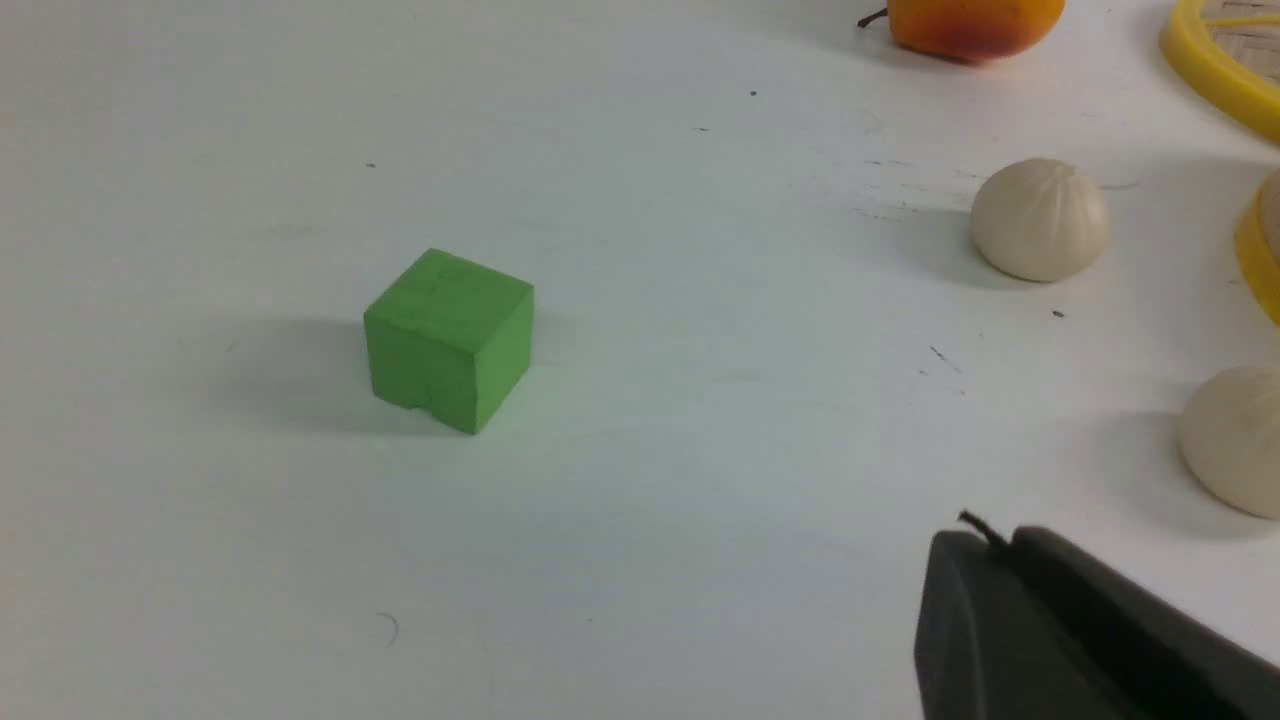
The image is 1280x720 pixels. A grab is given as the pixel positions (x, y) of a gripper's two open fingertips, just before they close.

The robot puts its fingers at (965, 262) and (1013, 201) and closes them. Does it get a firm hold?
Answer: Yes

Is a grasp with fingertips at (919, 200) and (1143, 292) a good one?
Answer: Yes

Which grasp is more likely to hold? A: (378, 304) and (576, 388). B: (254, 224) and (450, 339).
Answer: A

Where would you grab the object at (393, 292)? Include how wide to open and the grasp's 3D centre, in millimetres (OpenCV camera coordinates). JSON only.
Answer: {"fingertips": [[351, 305], [575, 431]], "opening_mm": 83, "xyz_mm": [-55, -2, 264]}

